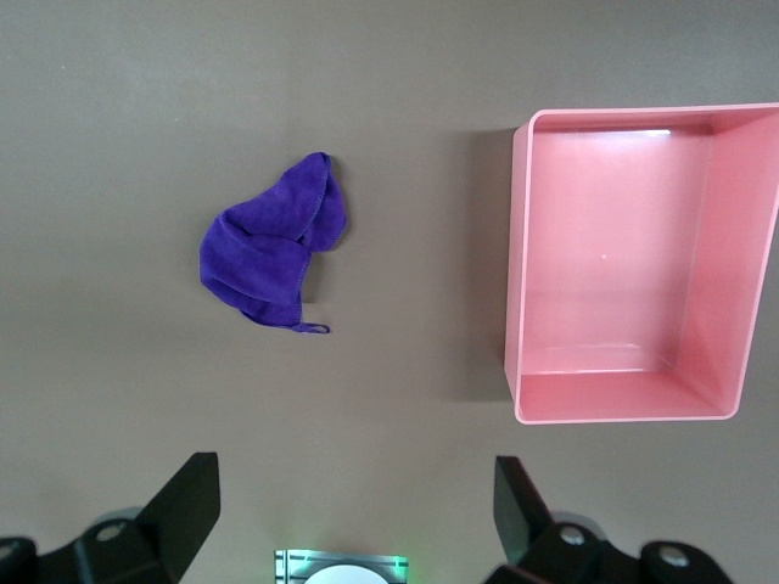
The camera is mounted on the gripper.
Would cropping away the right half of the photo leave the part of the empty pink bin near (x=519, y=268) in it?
no
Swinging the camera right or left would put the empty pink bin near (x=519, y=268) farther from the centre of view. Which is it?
left
